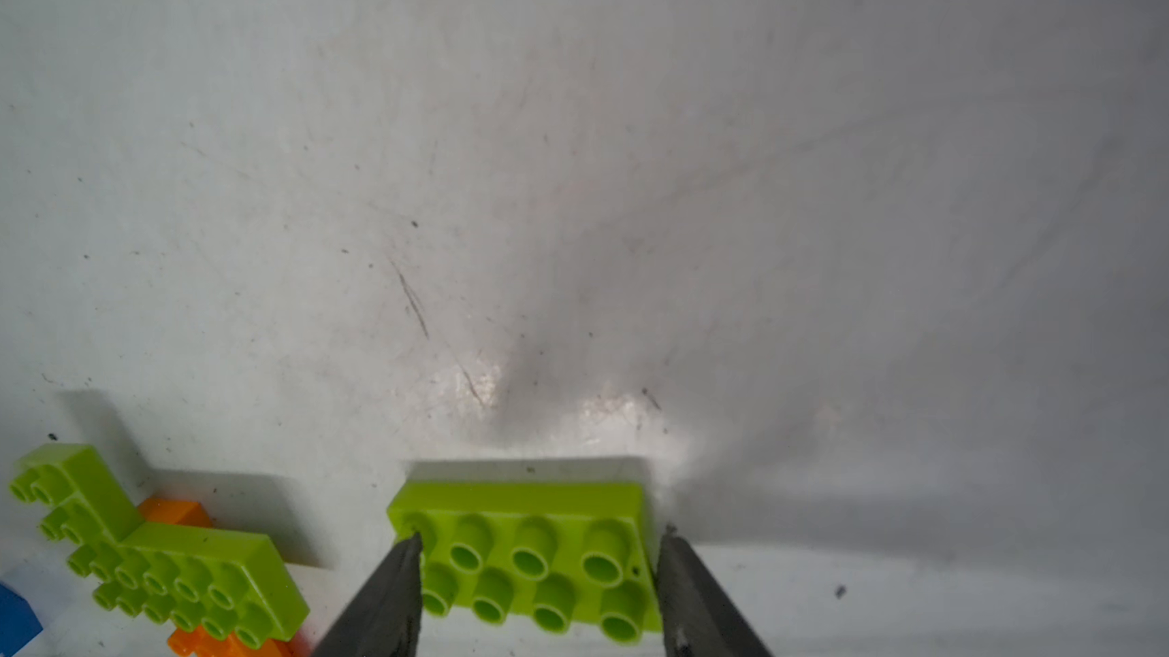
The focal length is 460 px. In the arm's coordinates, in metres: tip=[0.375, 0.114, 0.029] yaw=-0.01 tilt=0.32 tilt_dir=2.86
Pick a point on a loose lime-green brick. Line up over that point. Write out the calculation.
Loose lime-green brick: at (541, 504)
Where the gripper would land: (550, 557)
Gap right in the image ~ -0.003 m
Gap up in the image ~ 0.007 m
Image right, in the arm's axes = (cos(yaw), sin(yaw)) = (cos(-0.01), sin(-0.01)) = (1.000, -0.010)
Image up, in the arm's axes = (-sin(yaw), cos(yaw)) = (0.010, 1.000)
Move = gap right * image right + gap up * image up = -0.003 * (1.000, -0.010) + 0.007 * (0.010, 1.000) = (-0.003, 0.007) m
Goal = tip + move = (0.375, 0.114) + (-0.003, 0.007) = (0.372, 0.121) m
Length of the move = sqrt((-0.003)**2 + 0.007**2) = 0.008 m
Lined up before moving (within 0.02 m)? 0.008 < 0.02, so yes
